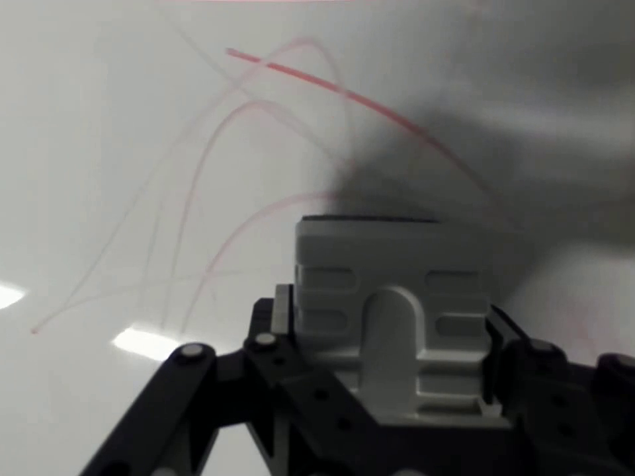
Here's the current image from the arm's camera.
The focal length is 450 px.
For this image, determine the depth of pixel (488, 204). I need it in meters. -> Roughly 0.162 meters
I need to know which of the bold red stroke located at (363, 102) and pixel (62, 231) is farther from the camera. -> Pixel (62, 231)
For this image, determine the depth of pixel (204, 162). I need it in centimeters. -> Roughly 19.0 centimeters
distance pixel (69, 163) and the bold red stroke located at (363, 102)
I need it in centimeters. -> Roughly 14.7 centimeters
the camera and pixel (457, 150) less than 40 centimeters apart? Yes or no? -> Yes
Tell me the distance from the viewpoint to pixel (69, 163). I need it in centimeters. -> Roughly 21.3 centimeters
